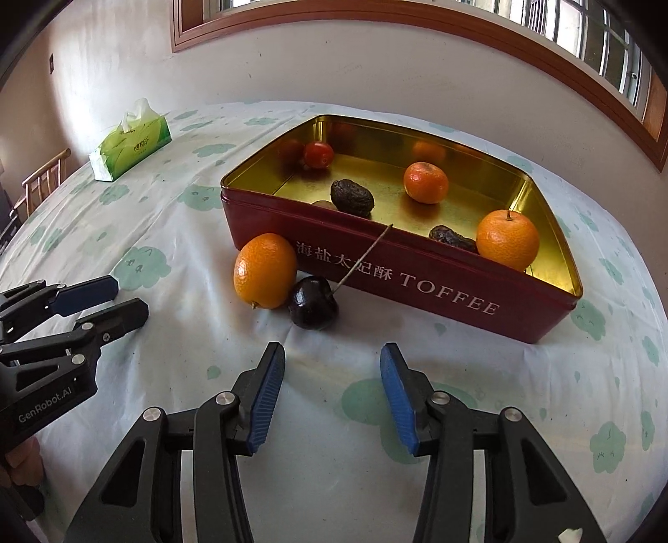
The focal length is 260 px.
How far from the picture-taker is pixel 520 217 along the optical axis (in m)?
0.119

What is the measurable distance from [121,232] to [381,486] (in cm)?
28.7

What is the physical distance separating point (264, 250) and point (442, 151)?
221mm

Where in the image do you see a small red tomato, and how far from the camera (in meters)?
(318, 154), 0.229 meters

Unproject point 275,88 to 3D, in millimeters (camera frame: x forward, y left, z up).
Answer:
(535, 156, 525)

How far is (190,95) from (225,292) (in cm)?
89.3

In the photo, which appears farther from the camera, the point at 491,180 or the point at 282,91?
the point at 282,91

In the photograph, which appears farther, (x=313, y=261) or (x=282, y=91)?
(x=282, y=91)

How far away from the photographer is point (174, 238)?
178 millimetres

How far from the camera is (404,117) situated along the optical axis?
1.296 ft

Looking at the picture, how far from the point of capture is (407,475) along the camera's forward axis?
9.1 cm

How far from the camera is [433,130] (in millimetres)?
370

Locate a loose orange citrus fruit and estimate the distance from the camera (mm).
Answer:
(264, 270), 127 mm

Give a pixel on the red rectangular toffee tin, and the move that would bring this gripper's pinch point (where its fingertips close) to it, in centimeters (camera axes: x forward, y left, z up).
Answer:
(417, 275), offset (0.2, -4.3, 4.1)

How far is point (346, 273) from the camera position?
150 millimetres

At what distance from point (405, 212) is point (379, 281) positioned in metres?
0.093

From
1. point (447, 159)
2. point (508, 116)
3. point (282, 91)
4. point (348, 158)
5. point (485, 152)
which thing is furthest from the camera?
point (282, 91)

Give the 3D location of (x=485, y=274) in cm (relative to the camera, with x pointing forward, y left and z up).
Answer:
(11.3, -7.6, 0.5)

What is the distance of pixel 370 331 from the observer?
0.138 m

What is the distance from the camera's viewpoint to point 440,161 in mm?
240

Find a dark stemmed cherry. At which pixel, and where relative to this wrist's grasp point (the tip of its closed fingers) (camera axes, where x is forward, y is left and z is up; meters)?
[313, 302], offset (-0.001, 0.011, 0.027)
